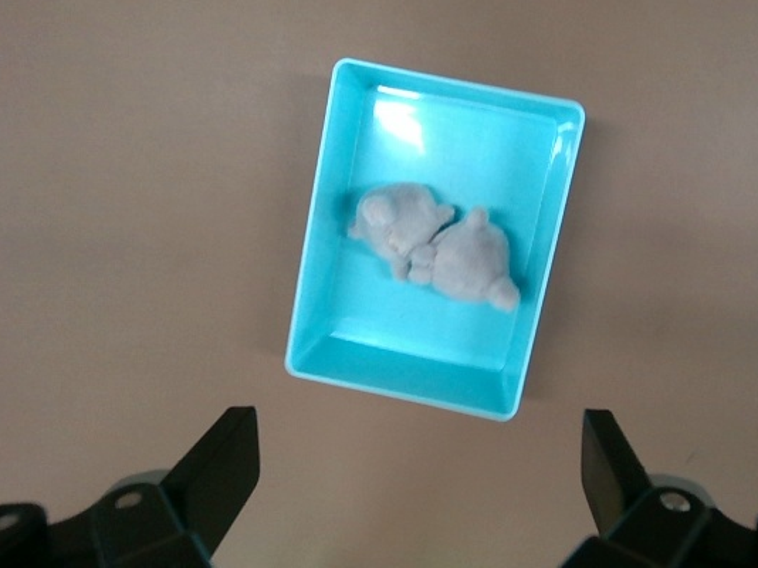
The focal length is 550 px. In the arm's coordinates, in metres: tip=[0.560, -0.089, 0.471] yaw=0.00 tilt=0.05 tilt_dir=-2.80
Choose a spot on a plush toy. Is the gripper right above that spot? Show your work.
Plush toy: pixel (398, 216)
Going straight down, the gripper lands at: (462, 253)
Gap right in the picture ≈ -0.064 m
Gap up in the picture ≈ 0.039 m
Picture right, in the arm's axes = (cos(yaw), sin(yaw)) = (cos(0.00), sin(0.00)) = (1.000, 0.000)
Picture up, in the arm's axes = (-sin(yaw), cos(yaw)) = (0.000, 1.000)
Move = gap right * picture right + gap up * picture up = -0.064 * (1.000, 0.000) + 0.039 * (0.000, 1.000) = (-0.064, 0.039) m
Target = tip + move = (0.560, -0.089) + (-0.064, 0.039) = (0.496, -0.050) m
Length of the move = sqrt((-0.064)^2 + 0.039^2) = 0.075 m
Lined up (within 0.02 m)? 0.075 >= 0.02, so no
